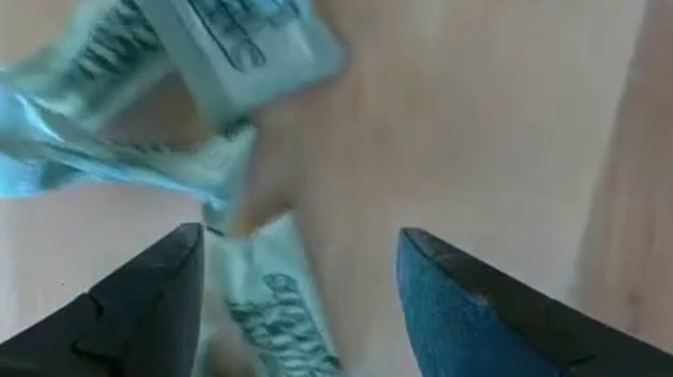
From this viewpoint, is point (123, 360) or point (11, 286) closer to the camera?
point (123, 360)

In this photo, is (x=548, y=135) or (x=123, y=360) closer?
(x=123, y=360)

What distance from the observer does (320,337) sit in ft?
0.440

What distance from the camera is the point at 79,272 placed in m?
0.124

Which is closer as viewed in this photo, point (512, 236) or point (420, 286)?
point (420, 286)

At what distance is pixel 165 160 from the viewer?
0.366ft

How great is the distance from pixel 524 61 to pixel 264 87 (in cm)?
5.7

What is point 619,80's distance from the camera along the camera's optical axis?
130 mm

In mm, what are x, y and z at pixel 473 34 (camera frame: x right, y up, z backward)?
(29, 33, -121)

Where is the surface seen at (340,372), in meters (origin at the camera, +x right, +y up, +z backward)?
(0.001, -0.046, -0.142)

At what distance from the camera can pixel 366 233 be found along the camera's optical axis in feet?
0.435

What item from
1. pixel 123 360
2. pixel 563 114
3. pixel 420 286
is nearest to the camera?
pixel 123 360

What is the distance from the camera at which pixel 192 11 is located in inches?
3.79

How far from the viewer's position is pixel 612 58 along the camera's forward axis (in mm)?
128

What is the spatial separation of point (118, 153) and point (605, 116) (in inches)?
4.22

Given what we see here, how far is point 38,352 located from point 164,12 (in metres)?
0.063

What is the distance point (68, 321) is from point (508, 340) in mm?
57

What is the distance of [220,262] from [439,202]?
52mm

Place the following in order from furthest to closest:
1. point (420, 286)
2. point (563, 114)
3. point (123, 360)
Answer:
point (563, 114), point (420, 286), point (123, 360)

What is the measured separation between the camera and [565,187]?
13.7cm

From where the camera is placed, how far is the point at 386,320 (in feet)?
0.465

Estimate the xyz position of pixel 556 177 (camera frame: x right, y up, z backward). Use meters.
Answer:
(0.050, 0.003, -0.136)
